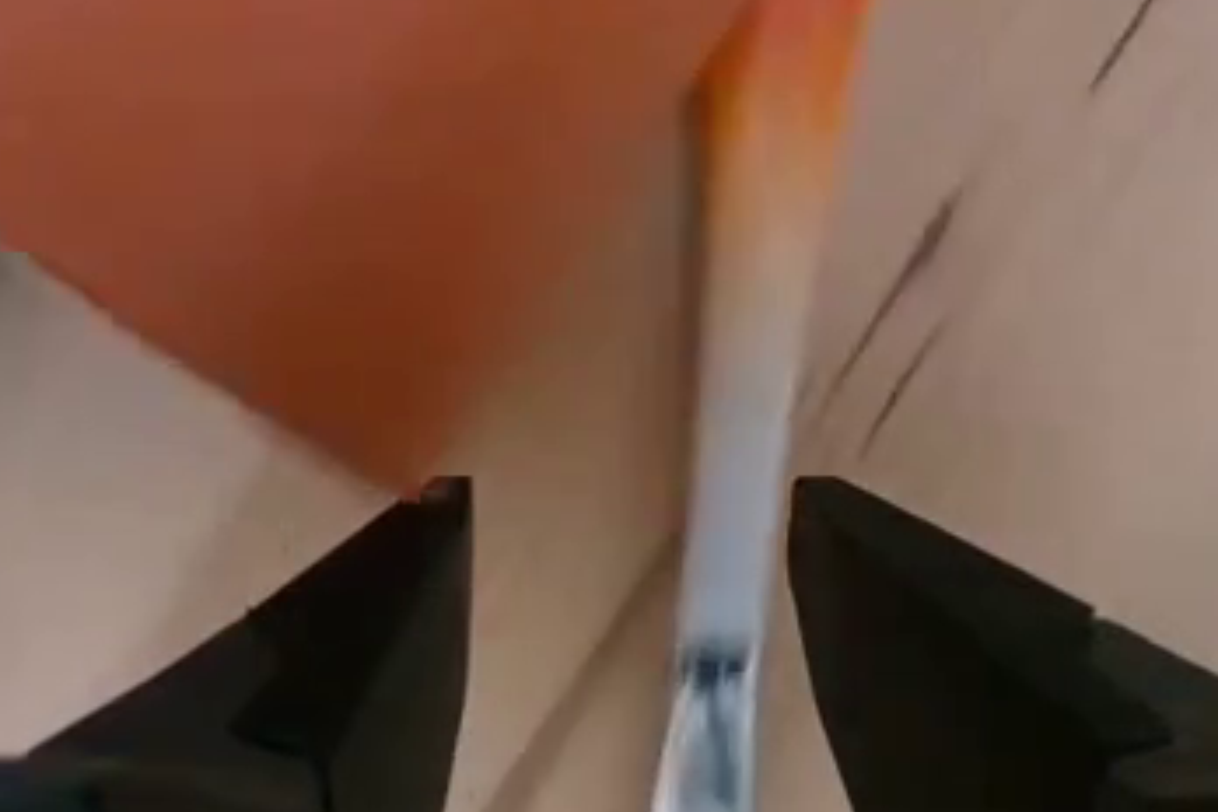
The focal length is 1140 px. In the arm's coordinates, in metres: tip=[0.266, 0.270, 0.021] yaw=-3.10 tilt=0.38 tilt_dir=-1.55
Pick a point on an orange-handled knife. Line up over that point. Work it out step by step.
Orange-handled knife: pixel (736, 449)
Going straight down, the gripper lands at: (627, 503)
Offset right in the picture ≈ 0.012 m
Offset up in the picture ≈ 0.006 m
Picture right, in the arm's axes = (cos(yaw), sin(yaw)) = (cos(-3.10), sin(-3.10)) = (-0.999, -0.042)
Picture up, in the arm's axes = (-sin(yaw), cos(yaw)) = (0.042, -0.999)
Move = offset right × picture right + offset up × picture up = 0.012 × (-0.999, -0.042) + 0.006 × (0.042, -0.999) = (-0.012, -0.006) m
Target = tip + move = (0.266, 0.270) + (-0.012, -0.006) = (0.254, 0.264) m
Distance to move = √((-0.012)² + (-0.006)²) = 0.013 m
Already lined up (within 0.02 m)? 0.013 < 0.02, so yes
